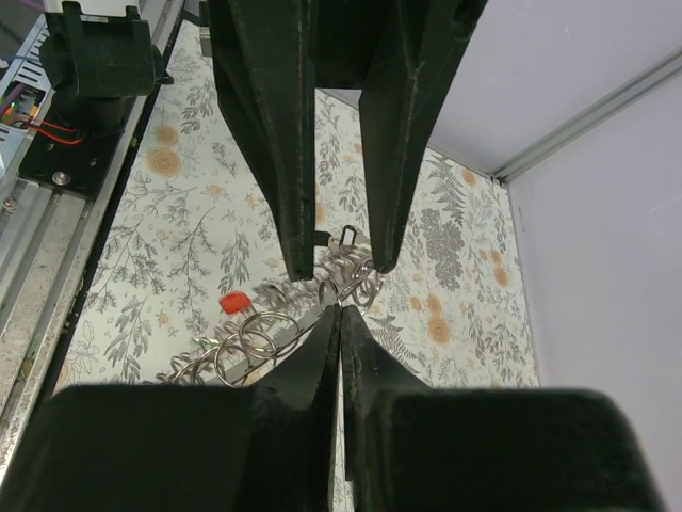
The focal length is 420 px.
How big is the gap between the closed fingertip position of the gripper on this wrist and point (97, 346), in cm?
34.0

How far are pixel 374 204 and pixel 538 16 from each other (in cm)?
67.8

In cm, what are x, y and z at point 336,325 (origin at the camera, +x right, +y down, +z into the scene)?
(-0.2, 1.9, 12.2)

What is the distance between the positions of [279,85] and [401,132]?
0.04 meters

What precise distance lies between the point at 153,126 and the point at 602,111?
2.536 ft

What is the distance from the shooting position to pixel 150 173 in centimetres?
48.3

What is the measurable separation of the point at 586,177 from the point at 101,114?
797 mm

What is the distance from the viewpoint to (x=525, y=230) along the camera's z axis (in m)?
0.88

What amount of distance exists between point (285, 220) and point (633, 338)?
2.328 ft

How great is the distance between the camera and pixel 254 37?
10.0cm

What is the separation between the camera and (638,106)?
0.73m

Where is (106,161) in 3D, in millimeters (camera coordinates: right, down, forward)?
(-260, -108, 451)

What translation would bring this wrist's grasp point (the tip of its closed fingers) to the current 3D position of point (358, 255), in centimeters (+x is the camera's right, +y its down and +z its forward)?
(2.0, -2.6, 43.8)

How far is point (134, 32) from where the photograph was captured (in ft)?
1.19

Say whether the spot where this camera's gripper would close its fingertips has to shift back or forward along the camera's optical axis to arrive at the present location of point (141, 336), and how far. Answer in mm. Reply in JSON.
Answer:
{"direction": "forward", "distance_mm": 264}

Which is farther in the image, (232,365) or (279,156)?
(232,365)

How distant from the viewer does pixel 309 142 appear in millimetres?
115

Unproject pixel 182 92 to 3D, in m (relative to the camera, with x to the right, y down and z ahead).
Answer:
(-0.215, -0.223, 0.549)

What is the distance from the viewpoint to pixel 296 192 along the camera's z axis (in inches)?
4.76

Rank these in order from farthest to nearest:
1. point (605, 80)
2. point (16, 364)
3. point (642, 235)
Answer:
point (605, 80) → point (642, 235) → point (16, 364)

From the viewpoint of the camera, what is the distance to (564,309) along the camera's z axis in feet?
2.48

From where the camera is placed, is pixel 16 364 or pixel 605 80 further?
pixel 605 80

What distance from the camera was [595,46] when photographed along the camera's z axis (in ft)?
2.23

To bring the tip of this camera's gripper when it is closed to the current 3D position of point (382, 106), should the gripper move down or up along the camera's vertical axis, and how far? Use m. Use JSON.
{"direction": "up", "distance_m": 0.069}

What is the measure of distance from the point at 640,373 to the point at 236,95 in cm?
71.4

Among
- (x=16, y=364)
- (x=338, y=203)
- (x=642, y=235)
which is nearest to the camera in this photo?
(x=16, y=364)

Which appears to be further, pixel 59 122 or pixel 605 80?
pixel 605 80
